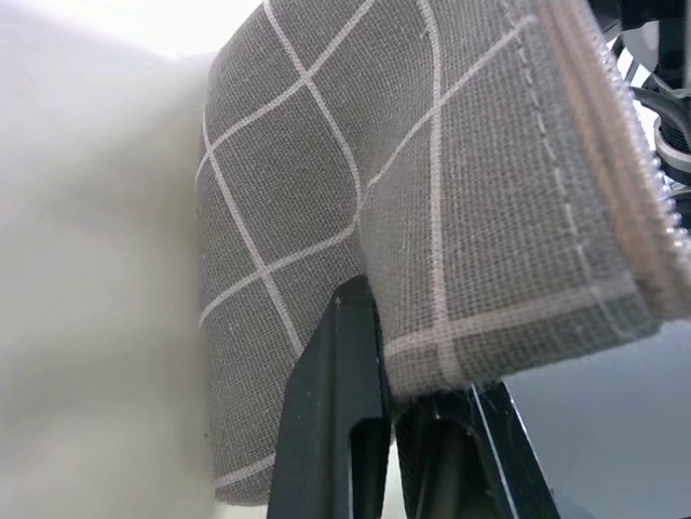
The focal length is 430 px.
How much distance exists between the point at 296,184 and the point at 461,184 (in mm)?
54

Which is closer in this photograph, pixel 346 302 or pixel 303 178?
pixel 346 302

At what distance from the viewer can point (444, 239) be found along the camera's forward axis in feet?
0.201

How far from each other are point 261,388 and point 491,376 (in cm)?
5.4

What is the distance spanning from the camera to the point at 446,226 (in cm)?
6.2

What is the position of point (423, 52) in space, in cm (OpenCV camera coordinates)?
(1.5, -4.0, 8.1)

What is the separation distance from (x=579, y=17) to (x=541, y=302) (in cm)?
4.1

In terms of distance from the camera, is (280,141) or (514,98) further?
(280,141)

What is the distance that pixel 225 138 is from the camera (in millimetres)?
116

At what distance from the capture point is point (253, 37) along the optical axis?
11.5 centimetres

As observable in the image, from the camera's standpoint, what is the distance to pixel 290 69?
111 mm

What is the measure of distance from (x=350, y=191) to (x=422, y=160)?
0.035m

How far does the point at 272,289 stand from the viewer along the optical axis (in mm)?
102

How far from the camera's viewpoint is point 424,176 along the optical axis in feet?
0.219

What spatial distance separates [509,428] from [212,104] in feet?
0.362

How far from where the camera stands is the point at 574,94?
0.057 metres

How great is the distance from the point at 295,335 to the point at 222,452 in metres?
0.032

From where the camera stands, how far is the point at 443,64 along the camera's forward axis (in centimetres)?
7.4

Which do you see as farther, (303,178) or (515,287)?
(303,178)

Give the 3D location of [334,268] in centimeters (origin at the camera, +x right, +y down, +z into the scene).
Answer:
(-0.2, 0.2, 9.8)

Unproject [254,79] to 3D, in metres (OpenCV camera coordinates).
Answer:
(-0.024, -0.049, 0.115)
